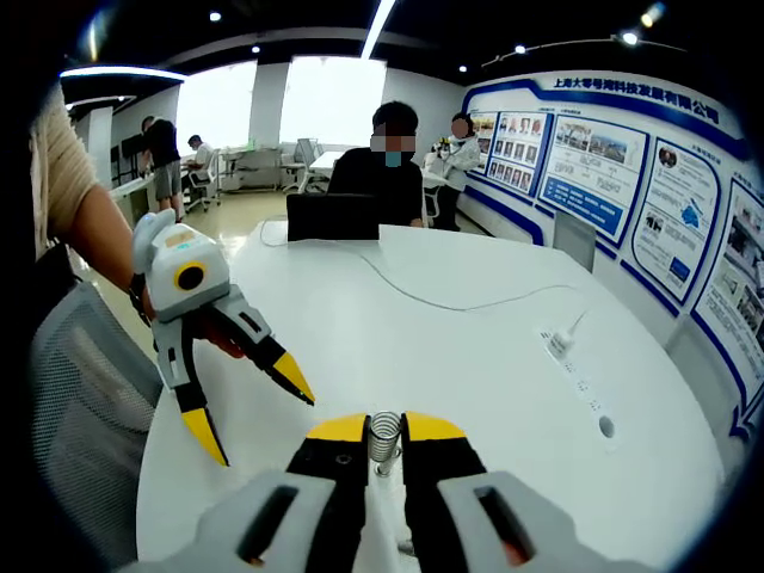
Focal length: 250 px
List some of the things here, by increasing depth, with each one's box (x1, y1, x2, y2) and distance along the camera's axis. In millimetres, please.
- black laptop: [286, 193, 380, 241], 557 mm
- gray mesh chair: [553, 211, 597, 272], 1163 mm
- gray mesh chair: [297, 138, 329, 193], 2083 mm
- white information board: [487, 112, 548, 195], 2505 mm
- gray mesh chair: [186, 149, 221, 212], 2790 mm
- white information board: [470, 112, 498, 174], 3104 mm

